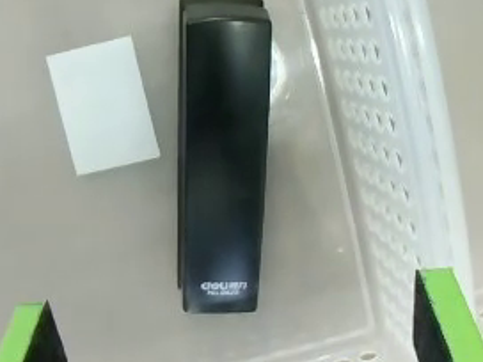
camera depth of the stapler near (224, 157) (millimeters) = 215
the white label near (102, 105) width (millimeters) = 34
lens-to-white label near (102, 105) distance (millimeters) = 256
